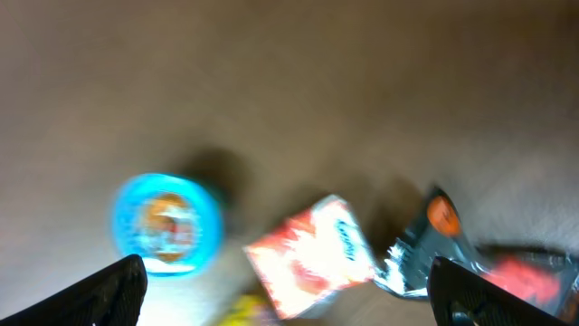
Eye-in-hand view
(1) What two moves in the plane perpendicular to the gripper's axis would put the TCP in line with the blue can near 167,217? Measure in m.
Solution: Left by 0.083 meters and down by 0.048 meters.
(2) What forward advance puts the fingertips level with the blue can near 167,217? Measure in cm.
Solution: 9.6 centimeters.
